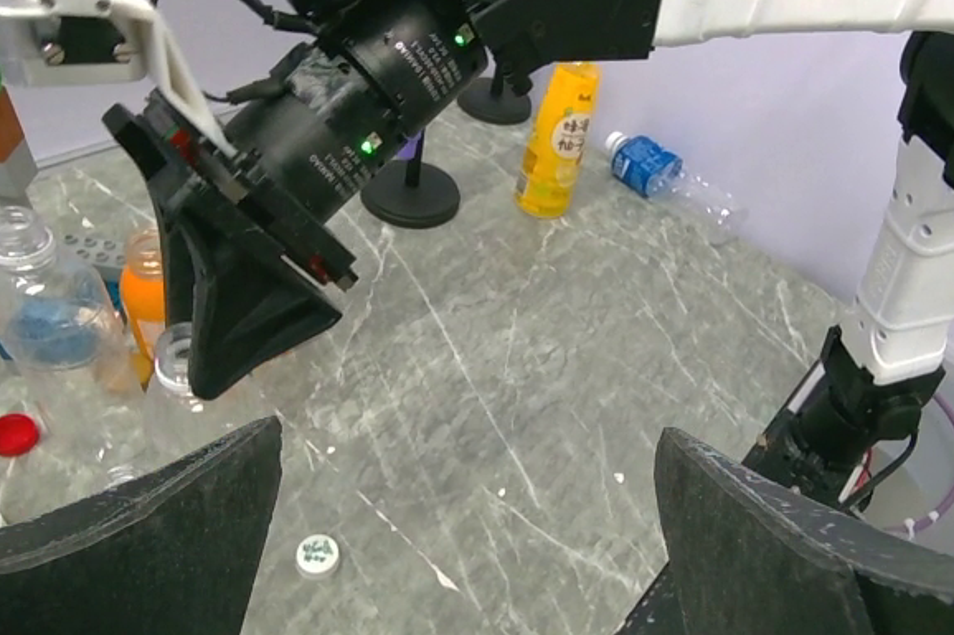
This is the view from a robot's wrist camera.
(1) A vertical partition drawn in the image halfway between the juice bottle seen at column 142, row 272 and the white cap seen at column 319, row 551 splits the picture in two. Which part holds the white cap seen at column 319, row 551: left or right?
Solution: right
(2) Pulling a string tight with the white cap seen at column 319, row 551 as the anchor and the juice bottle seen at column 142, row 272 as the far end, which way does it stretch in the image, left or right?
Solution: left
